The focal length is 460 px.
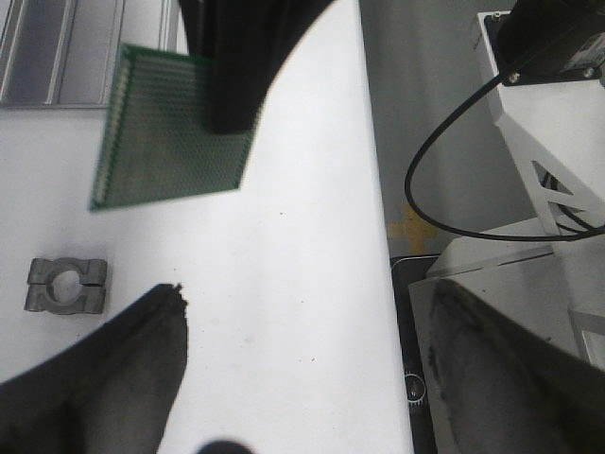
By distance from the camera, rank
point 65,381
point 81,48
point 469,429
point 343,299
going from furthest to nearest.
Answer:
point 81,48 > point 343,299 > point 469,429 > point 65,381

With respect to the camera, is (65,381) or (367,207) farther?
(367,207)

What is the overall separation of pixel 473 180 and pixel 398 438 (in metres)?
1.009

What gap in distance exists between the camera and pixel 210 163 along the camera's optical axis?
19.7cm

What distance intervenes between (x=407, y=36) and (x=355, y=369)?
1250 millimetres

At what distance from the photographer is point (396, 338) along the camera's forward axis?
1.127 feet

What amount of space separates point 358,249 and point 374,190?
0.053 metres

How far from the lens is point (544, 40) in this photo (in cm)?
38.6

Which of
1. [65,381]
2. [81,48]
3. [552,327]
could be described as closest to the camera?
[65,381]

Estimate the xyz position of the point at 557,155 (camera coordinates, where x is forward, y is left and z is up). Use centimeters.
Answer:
(38.6, -21.0, 4.2)

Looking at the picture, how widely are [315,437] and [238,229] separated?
0.522ft

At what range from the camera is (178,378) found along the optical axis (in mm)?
110

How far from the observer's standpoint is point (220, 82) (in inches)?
6.60

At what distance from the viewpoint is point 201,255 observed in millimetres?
359

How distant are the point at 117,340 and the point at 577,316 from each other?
1.842ft

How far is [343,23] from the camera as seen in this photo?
44.5cm

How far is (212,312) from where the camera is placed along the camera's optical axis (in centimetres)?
34.4

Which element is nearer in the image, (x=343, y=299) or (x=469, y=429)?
(x=469, y=429)

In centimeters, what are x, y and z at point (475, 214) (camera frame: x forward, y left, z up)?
(118.8, -44.1, -2.1)

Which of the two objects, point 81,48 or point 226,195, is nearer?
point 226,195

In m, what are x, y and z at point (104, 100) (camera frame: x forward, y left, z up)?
(0.401, 0.171, 0.090)

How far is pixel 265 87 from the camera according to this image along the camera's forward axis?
0.185 meters

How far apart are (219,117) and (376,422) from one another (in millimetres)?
247
